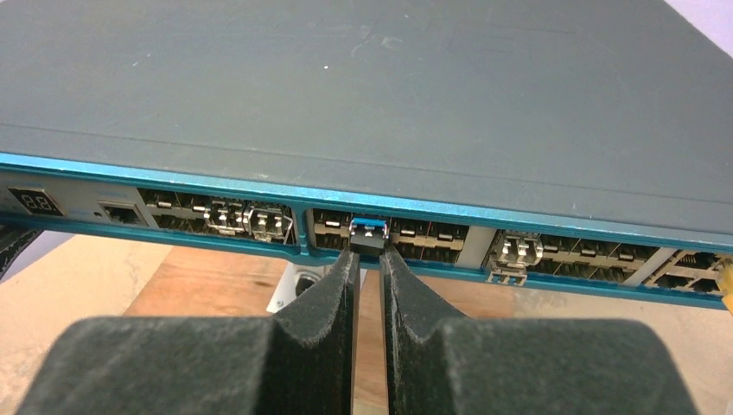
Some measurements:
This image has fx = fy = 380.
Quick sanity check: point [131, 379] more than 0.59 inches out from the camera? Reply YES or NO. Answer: YES
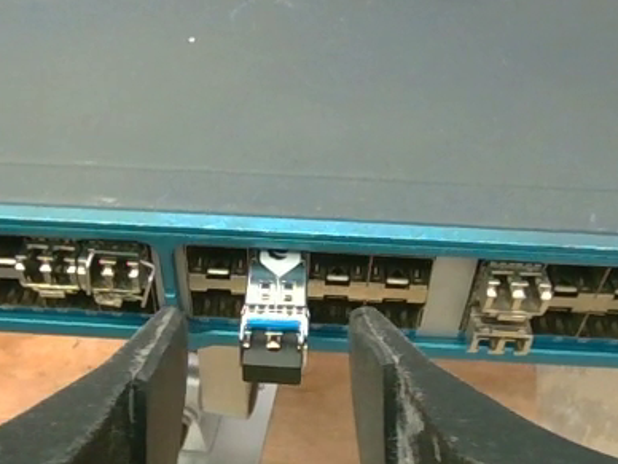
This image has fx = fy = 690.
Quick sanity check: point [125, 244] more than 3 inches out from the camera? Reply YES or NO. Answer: YES
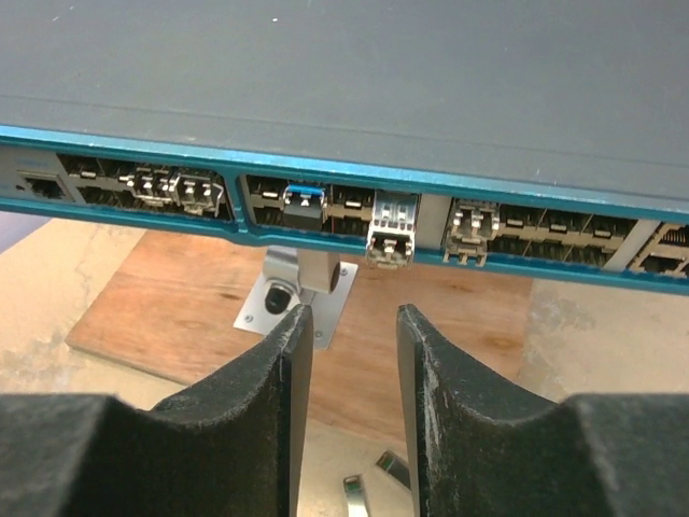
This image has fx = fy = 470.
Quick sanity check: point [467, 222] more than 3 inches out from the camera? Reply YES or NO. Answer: YES
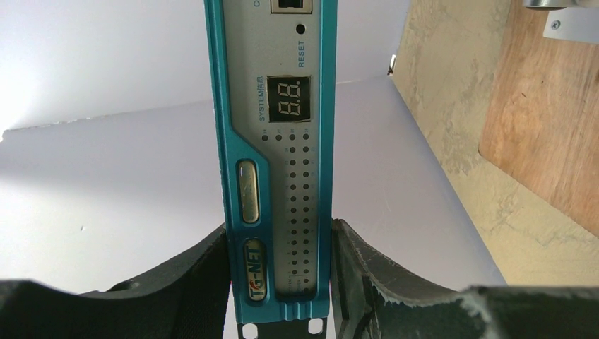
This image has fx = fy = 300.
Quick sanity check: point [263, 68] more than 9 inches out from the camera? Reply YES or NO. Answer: NO
